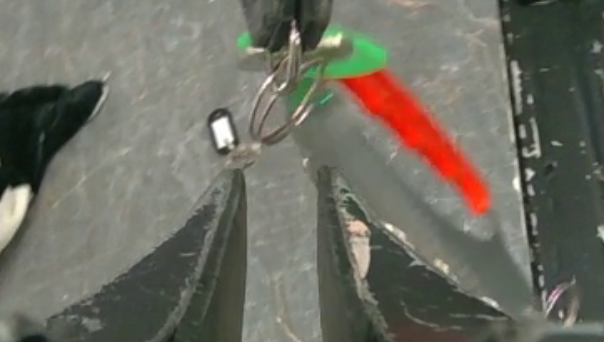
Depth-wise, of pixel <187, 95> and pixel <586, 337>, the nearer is pixel <586, 337>.
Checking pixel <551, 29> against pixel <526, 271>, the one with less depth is pixel <526, 271>.
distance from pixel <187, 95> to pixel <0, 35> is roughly 11.5 in
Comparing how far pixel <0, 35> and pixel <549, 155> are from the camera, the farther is pixel <0, 35>.
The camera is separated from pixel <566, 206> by 18.6 in.
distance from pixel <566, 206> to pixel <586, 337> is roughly 18.3 in
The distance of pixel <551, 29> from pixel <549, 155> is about 4.2 in.
